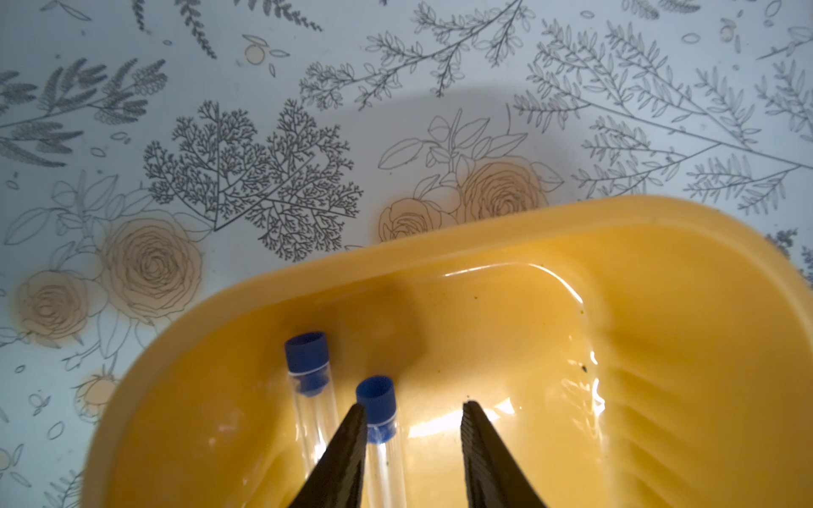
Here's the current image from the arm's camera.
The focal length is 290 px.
How far in front of the tool tip does the yellow tray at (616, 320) sit along the gripper's pointing direction, ignoring sideways offset? Answer in centimetres. Round it. Leave out the unit. 3
Distance and direction, both horizontal and vertical, from the gripper's aim to the yellow tray? Answer in centimetres. Round it. right: 8 / up: 1
Along the tool's pointing axis, how far past the tip is the test tube at (306, 348)? Answer in centimetres. Round it. Leave out the unit. 2
Does the test tube at (306, 348) lie on the left-hand or right-hand side of the gripper? left
